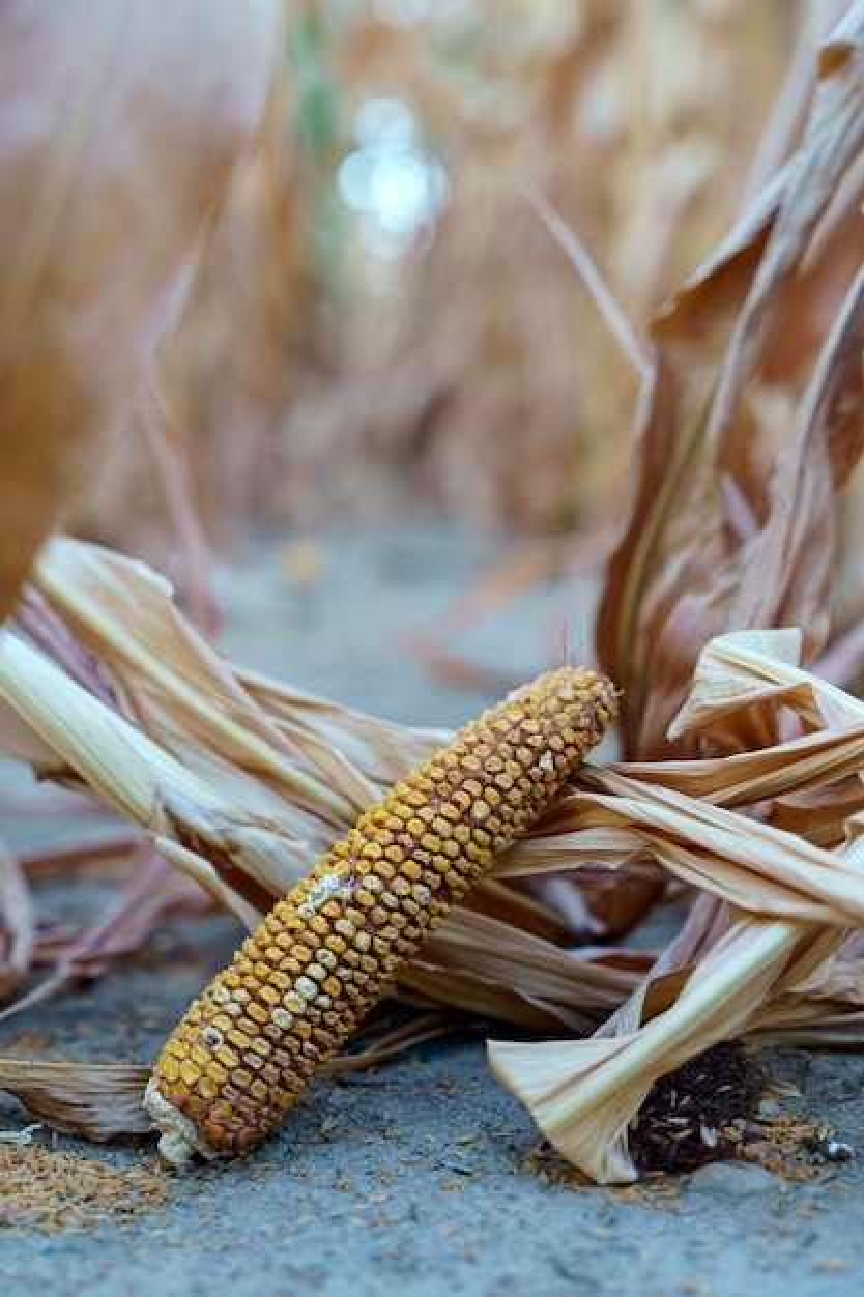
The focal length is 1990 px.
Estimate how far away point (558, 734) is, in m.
0.55
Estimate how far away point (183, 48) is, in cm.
44.4
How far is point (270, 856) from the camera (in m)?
0.60
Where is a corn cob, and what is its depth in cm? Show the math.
Pixel: (365, 916)
Edges: (162, 1153), (589, 672)
Span in the image = √((589 − 162)² + (1153 − 672)²) = 643 px
Physical span ≈ 17.5 cm
Distance from the camera = focal length × physical span / span in the image = 1990 × 17.5 / 643 = 54.2 cm
